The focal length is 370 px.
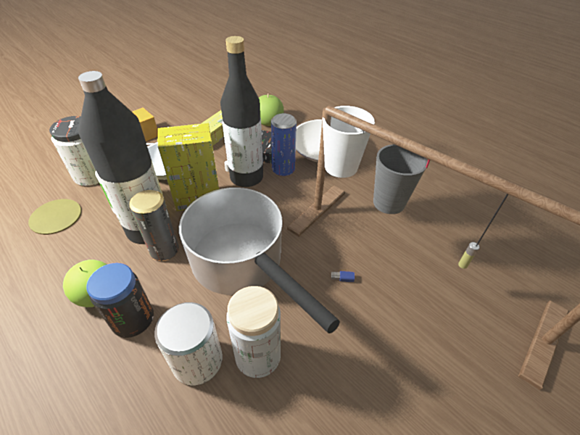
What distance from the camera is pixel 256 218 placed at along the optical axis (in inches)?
28.48

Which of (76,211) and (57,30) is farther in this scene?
(57,30)

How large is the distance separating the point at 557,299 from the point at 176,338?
0.628m

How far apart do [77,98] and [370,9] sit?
1237mm

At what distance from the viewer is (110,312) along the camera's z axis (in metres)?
0.517

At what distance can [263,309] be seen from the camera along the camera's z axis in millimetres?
456

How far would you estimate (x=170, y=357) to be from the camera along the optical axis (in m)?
0.466

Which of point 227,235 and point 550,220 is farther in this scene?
point 550,220

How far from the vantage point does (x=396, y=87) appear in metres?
1.148

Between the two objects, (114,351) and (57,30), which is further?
(57,30)

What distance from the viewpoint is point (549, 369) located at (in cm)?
55.9

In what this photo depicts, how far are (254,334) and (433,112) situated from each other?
2.864ft

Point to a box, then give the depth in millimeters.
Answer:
(188, 162), 689 millimeters

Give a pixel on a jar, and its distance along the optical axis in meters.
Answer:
(120, 299), 0.511 meters

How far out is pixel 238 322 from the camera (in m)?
0.444

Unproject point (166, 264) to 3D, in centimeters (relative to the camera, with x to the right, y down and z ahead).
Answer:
(-22.4, 8.6, 67.7)

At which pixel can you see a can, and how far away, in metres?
(154, 224), 0.609 metres

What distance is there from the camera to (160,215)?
23.89 inches

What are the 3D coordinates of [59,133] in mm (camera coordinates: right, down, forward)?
(-448, -163, 727)

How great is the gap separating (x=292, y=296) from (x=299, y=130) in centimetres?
52.8
